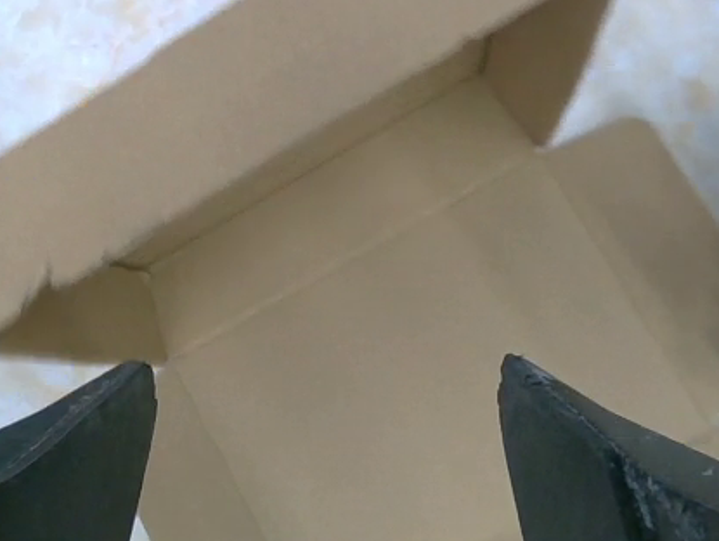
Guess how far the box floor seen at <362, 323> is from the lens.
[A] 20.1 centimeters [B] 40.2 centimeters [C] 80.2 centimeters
[B] 40.2 centimeters
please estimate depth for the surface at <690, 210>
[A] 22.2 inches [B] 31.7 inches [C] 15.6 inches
[C] 15.6 inches
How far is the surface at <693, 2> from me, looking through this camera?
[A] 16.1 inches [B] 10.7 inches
[A] 16.1 inches
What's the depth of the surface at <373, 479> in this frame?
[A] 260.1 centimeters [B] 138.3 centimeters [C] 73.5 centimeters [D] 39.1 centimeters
[D] 39.1 centimeters
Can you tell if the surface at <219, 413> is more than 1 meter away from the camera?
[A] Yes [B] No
[B] No
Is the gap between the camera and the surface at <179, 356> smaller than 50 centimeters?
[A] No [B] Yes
[B] Yes
